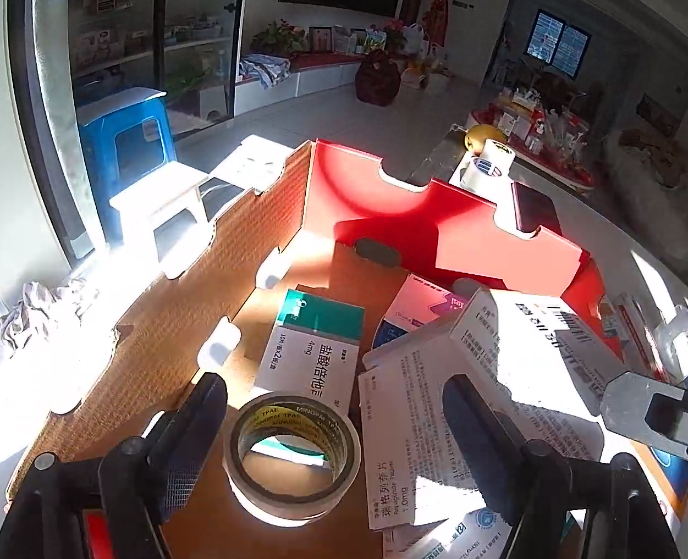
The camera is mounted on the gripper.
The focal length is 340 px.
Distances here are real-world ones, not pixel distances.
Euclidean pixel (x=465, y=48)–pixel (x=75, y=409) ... 534.5 cm.
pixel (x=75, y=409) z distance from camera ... 9.2 cm.
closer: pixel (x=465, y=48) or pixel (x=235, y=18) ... Pixel (x=235, y=18).
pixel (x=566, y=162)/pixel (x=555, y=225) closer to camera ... Pixel (x=555, y=225).
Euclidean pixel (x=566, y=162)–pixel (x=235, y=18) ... 171.9 cm.
